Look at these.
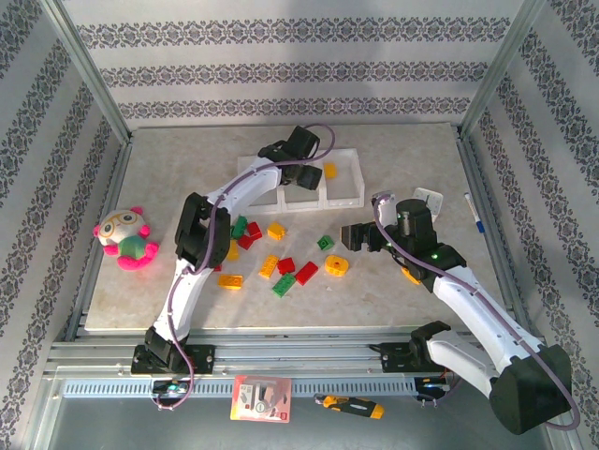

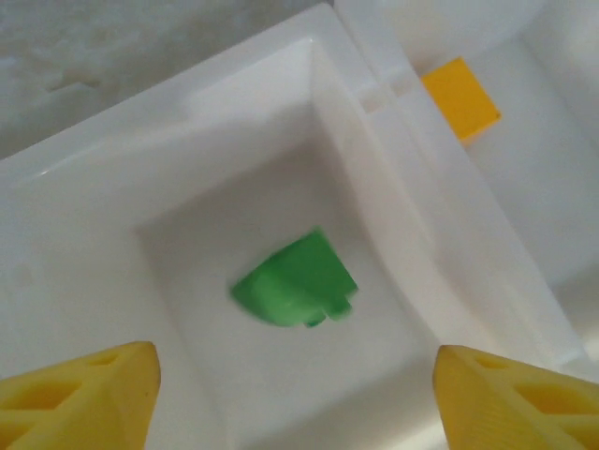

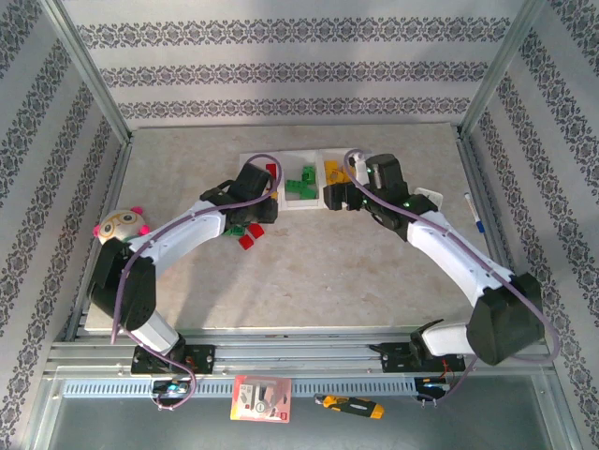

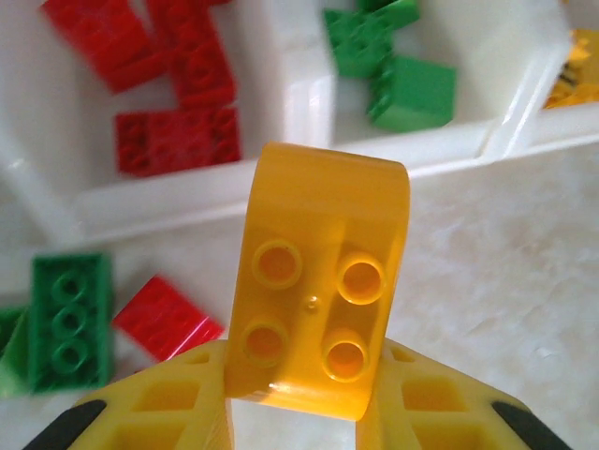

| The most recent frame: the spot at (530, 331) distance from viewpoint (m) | 0.240 |
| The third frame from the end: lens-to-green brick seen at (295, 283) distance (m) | 0.147 |
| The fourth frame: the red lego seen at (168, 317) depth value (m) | 0.182 |
